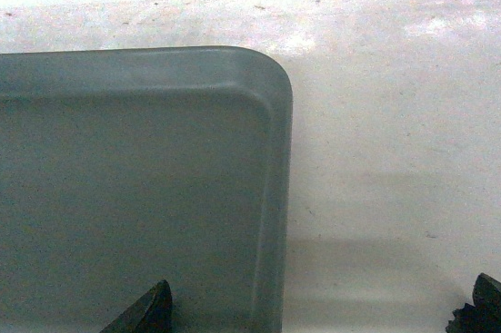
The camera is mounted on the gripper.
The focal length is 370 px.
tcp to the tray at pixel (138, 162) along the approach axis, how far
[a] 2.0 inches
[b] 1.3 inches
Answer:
a
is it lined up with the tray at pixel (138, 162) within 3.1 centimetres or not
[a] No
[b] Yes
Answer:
a
